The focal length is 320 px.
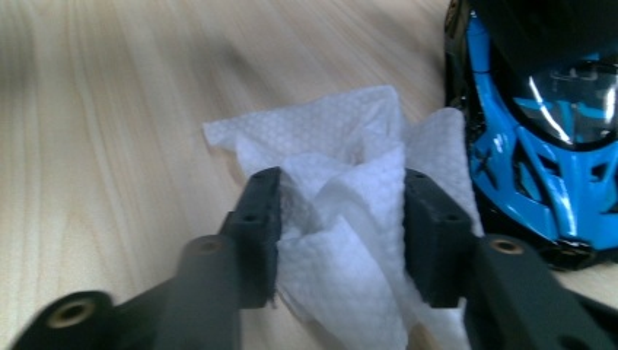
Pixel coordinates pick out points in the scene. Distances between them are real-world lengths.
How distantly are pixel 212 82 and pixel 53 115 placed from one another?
72 mm

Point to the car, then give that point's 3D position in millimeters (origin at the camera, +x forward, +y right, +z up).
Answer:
(538, 137), at (101, 74, 12)

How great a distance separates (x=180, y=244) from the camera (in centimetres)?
10.9

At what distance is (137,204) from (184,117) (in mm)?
43

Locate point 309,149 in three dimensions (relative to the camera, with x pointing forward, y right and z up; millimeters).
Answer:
(110, 0, 9)

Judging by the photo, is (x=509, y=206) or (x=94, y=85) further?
(x=94, y=85)

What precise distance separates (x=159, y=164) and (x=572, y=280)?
0.496 feet

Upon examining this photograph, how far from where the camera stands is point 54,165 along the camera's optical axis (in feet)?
0.419

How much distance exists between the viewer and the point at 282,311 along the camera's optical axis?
0.091 meters

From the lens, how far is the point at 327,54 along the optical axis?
159mm

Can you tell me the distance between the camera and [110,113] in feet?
0.465

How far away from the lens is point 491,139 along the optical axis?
0.103 m

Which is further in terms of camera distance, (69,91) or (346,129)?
(69,91)

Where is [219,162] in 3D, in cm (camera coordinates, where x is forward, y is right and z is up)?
(12.6, -3.6, 0.5)

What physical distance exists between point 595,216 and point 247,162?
0.356 feet

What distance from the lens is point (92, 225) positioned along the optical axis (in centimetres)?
11.3

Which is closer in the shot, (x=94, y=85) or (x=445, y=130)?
(x=445, y=130)

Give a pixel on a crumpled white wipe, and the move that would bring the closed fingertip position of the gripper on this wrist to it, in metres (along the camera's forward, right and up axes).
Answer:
(328,131), offset (-0.001, -0.002, 0.021)

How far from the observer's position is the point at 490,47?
0.400ft
